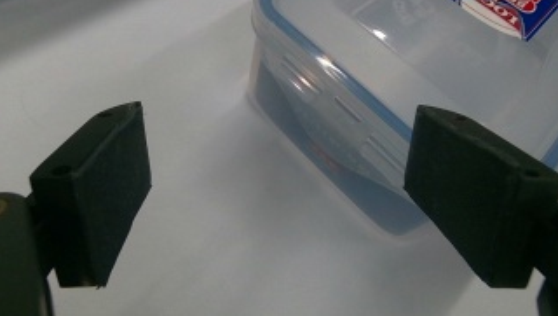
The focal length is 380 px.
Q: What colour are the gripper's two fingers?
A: Black or very dark
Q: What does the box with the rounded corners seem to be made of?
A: It seems to be made of clear plastic.
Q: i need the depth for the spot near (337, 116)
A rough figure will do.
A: 14 centimeters
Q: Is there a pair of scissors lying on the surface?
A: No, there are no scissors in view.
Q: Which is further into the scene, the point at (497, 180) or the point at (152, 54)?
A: The point at (152, 54)
